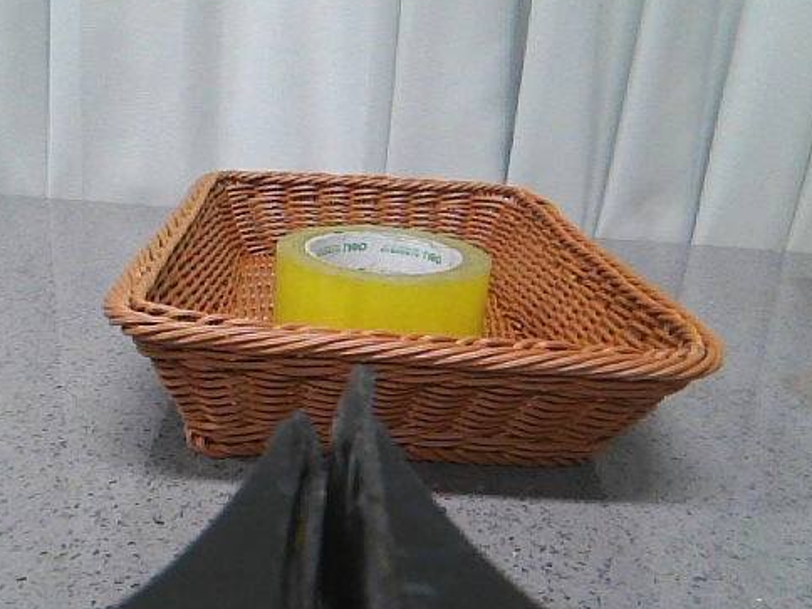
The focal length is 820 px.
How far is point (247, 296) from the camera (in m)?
0.516
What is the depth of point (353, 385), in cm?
13.3
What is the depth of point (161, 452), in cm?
34.2
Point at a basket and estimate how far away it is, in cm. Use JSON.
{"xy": [438, 388], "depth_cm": 31.3}
